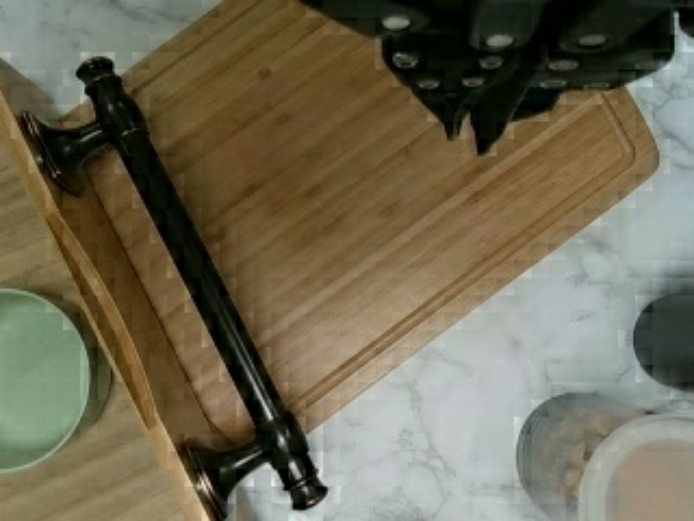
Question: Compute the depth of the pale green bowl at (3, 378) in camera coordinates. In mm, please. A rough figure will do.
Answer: 465mm

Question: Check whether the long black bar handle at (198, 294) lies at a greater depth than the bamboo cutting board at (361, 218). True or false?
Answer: False

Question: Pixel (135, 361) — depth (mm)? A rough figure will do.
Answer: 399mm

